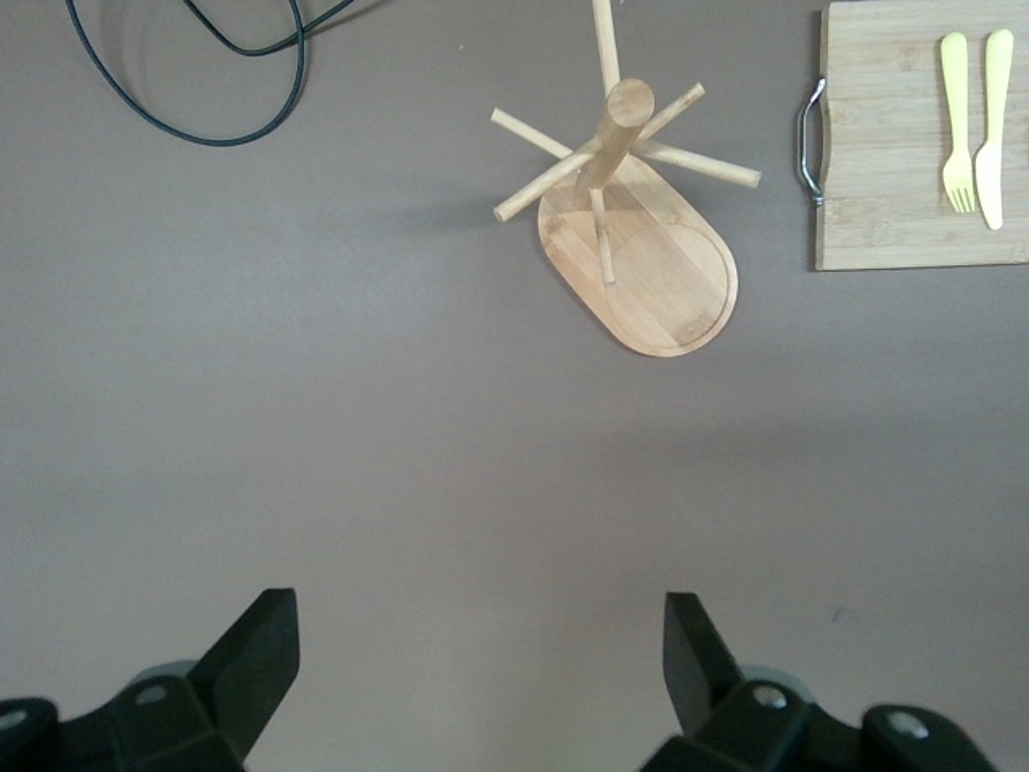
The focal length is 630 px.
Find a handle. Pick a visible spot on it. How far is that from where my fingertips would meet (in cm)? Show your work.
Where the fingertips would meet: at (480, 628), depth ≈ 16.4 cm
Handle: at (955, 44), depth ≈ 55.8 cm
Ahead = object depth - fingertip depth = 55.8 - 16.4 = 39.4 cm
Right of the fingertips ≈ 40.3 cm
Down from the fingertips ≈ -37.6 cm
Total distance = sqrt(ahead^2 + right^2 + down^2) = sqrt(39.4^2 + 40.3^2 + (-37.6)^2) = 67.8 cm
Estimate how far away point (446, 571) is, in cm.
65.6
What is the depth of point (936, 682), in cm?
66.5
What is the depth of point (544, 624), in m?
0.66
